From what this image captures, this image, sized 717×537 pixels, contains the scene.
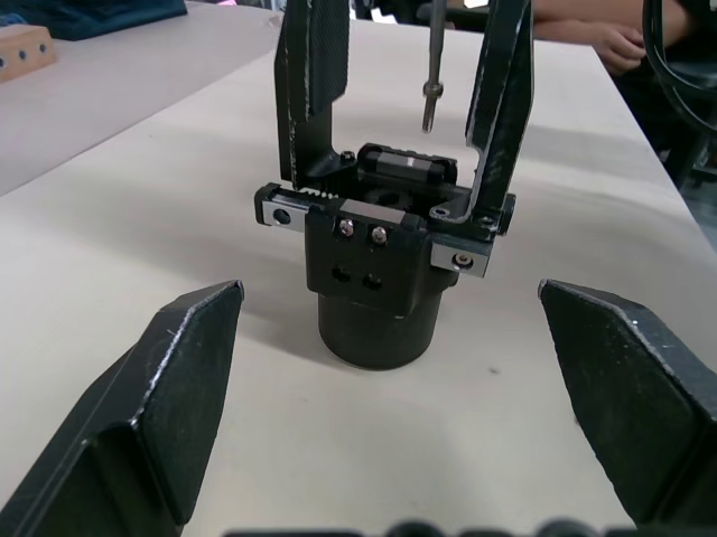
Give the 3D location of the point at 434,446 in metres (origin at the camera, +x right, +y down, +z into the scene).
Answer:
(0.025, 0.059, 0.143)

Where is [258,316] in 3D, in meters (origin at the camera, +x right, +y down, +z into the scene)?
(-0.042, 0.021, 0.185)

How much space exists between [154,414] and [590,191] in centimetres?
29.6

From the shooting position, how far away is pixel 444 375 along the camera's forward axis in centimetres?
16.7

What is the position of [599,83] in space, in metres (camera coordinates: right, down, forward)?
(0.255, -0.193, 0.458)

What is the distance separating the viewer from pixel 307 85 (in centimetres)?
11.7

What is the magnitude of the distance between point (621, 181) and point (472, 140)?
0.799 feet

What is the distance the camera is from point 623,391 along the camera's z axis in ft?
0.235

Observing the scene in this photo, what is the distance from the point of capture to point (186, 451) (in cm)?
6.9

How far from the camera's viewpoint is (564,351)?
9.1 cm

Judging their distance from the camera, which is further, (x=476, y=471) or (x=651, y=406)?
(x=476, y=471)

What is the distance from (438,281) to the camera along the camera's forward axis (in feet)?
0.457

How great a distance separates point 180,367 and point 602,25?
1024 mm

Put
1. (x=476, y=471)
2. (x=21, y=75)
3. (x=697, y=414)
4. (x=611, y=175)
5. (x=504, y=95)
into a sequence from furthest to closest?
(x=21, y=75) → (x=611, y=175) → (x=476, y=471) → (x=504, y=95) → (x=697, y=414)

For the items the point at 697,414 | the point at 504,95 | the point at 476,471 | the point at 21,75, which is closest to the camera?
the point at 697,414

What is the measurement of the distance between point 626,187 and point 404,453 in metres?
0.251

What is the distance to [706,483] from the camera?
59 mm

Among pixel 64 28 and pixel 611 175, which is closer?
pixel 611 175

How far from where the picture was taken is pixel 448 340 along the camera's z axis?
180 millimetres

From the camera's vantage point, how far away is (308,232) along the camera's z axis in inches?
5.06

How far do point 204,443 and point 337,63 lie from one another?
108mm

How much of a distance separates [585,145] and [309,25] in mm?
302

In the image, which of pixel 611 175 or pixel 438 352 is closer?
pixel 438 352
